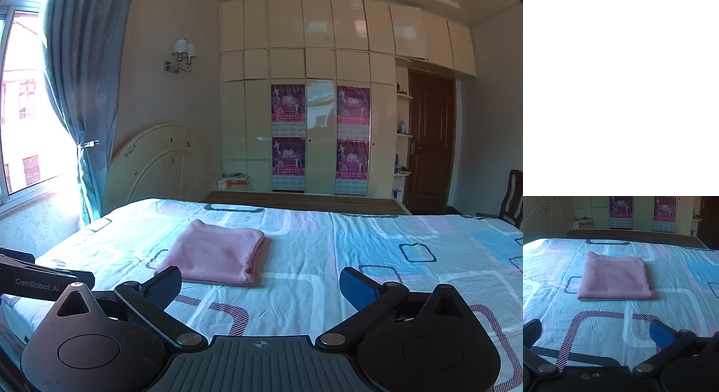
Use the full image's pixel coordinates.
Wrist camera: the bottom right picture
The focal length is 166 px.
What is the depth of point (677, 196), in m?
2.296
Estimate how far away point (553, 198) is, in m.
1.710
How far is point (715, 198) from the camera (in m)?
2.483
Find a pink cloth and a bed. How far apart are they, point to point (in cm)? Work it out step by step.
Pink cloth: at (616, 276), depth ≈ 58.0 cm
Bed: at (678, 308), depth ≈ 47.3 cm
Gap across the image ≈ 21.5 cm
Depth gap = 58.0 − 47.3 = 10.7 cm
Straight-line distance = √(gap across the image² + depth gap²) = √(21.5² + 10.7²) = 24.0 cm
